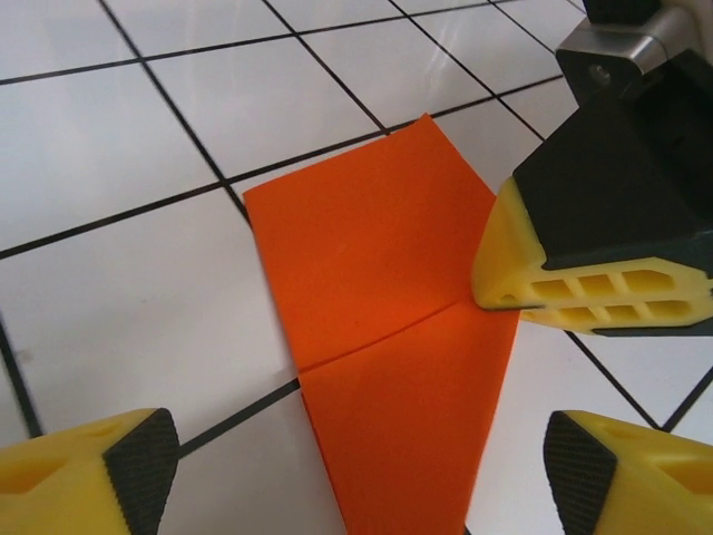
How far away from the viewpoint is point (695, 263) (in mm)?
96

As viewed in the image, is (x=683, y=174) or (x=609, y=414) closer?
(x=683, y=174)

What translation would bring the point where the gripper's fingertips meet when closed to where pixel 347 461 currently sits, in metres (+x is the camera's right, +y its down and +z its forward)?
(-0.004, 0.032, 0.058)

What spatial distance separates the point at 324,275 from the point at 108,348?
8.6 cm

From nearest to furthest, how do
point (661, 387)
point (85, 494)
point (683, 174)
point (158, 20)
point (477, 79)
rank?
point (85, 494), point (683, 174), point (661, 387), point (158, 20), point (477, 79)

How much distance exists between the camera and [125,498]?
76 millimetres

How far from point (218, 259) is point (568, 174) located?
135mm

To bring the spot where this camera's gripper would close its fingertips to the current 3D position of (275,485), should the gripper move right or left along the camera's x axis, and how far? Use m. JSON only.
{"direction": "left", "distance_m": 0.027}

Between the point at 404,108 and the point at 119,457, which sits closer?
the point at 119,457

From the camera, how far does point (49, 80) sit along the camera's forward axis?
8.59 inches

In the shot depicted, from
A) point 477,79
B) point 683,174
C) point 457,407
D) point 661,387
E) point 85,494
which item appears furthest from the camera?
point 477,79

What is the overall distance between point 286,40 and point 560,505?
288 millimetres

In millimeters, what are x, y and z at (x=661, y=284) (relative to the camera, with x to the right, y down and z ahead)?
(76, 4, 108)

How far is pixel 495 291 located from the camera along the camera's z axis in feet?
0.44

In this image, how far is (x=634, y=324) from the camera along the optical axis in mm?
128

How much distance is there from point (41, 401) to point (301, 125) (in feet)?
0.57

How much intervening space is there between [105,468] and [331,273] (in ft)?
0.42

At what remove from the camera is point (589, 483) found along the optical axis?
7.7cm

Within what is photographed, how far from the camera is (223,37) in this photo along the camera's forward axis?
10.60 inches

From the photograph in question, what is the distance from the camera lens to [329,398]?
162 mm

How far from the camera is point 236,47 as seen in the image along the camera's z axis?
267 mm

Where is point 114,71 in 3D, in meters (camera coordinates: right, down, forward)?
(-0.128, -0.105, 0.232)

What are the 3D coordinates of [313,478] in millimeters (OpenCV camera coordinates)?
(-14, 70, 148)

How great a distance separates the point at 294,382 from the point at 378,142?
0.14 m

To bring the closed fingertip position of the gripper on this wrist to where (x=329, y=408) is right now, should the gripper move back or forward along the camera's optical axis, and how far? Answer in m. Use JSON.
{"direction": "forward", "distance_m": 0.067}

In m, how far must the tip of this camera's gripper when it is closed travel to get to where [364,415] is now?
0.07
